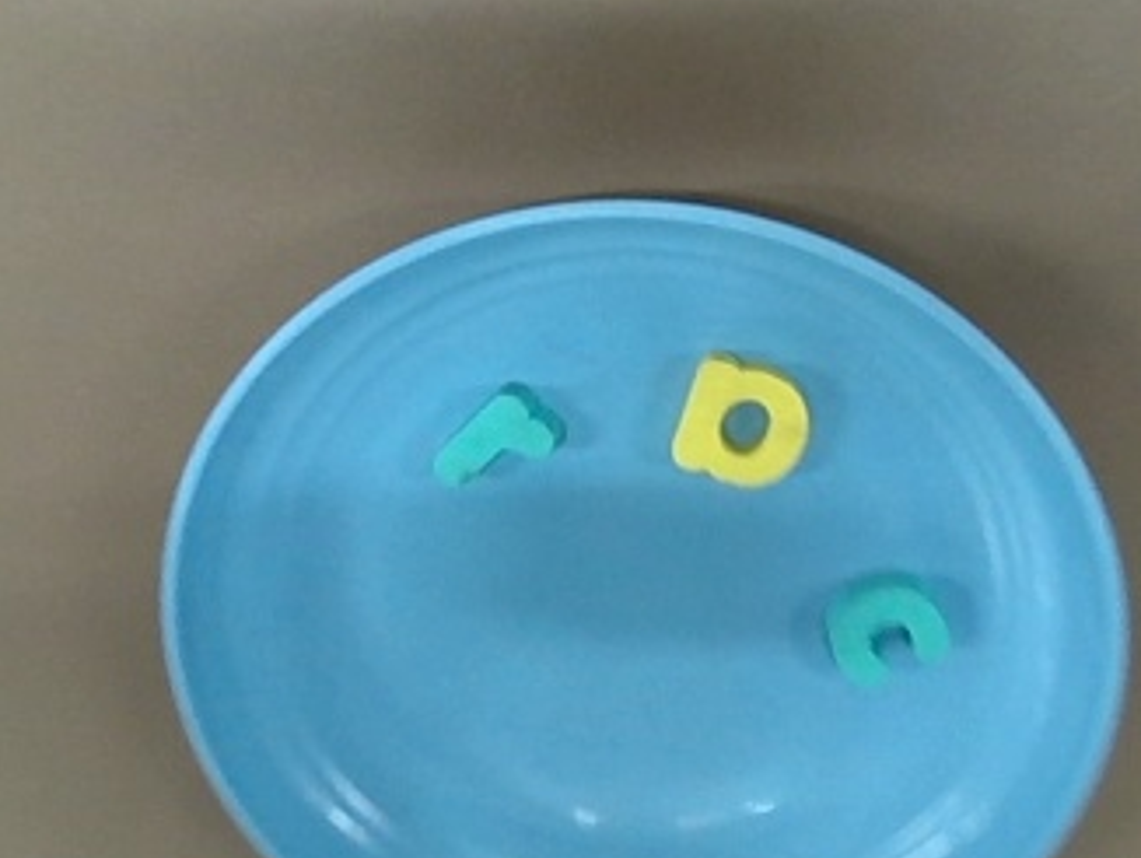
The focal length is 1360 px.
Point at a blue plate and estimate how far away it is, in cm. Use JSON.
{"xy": [530, 716], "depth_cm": 30.7}
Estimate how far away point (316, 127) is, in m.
0.26
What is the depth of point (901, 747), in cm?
29.6
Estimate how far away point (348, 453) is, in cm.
28.2
